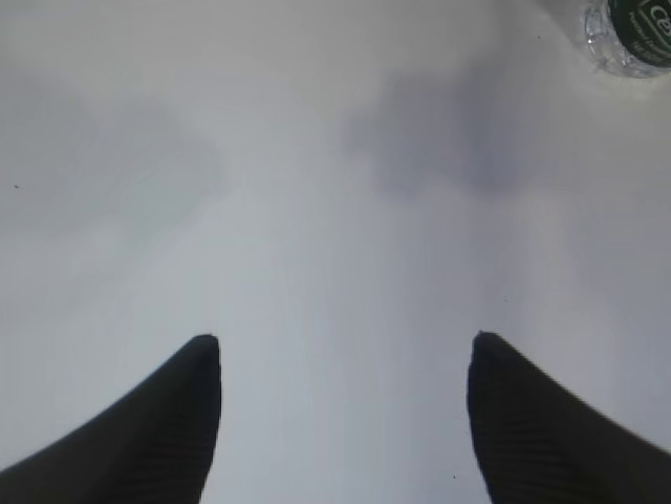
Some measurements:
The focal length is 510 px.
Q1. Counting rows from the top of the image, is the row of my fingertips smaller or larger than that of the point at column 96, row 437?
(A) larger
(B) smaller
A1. B

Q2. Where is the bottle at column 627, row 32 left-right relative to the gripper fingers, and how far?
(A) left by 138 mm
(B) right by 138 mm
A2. B

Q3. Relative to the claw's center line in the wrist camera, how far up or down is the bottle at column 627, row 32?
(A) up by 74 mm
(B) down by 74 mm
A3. A

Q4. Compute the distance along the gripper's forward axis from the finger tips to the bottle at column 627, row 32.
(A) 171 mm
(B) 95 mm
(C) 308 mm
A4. A

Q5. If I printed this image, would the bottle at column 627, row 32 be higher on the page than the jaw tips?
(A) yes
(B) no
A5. A

